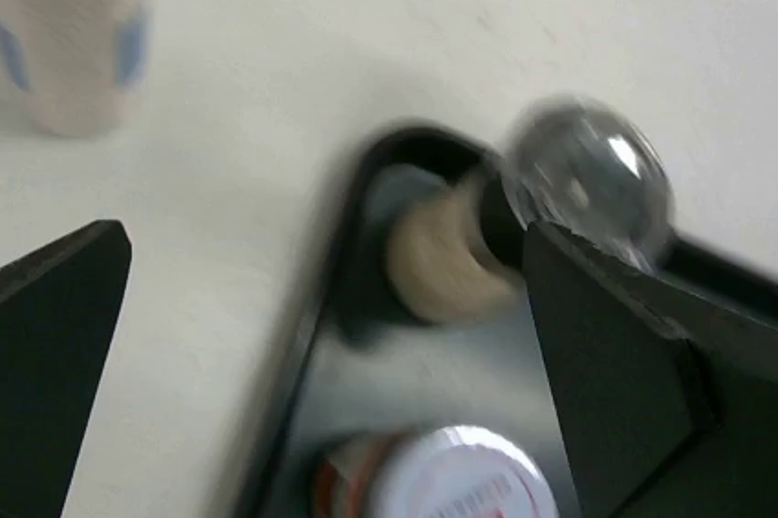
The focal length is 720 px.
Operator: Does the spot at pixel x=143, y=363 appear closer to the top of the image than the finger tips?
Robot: No.
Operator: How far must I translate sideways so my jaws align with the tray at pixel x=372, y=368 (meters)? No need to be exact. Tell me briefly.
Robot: Looks like 0.02 m to the right.
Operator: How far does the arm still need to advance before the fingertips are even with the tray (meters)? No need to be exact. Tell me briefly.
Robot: The tray is 0.05 m ahead.
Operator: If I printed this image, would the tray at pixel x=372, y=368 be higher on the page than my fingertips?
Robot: No.
